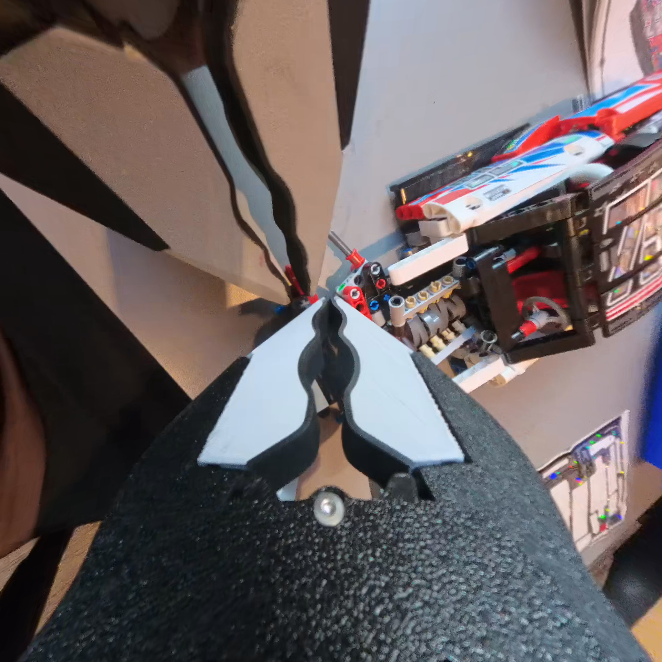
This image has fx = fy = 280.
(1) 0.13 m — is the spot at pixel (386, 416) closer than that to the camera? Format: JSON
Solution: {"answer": true}
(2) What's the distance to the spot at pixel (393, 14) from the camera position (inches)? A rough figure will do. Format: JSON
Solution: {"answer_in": 5}
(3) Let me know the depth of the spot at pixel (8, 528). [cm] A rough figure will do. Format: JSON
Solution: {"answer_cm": 21}
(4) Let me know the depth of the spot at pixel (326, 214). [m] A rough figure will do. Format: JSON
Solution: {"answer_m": 0.10}
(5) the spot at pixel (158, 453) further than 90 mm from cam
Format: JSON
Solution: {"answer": false}
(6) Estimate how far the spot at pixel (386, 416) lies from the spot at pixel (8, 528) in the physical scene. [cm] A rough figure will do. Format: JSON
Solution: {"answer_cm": 32}
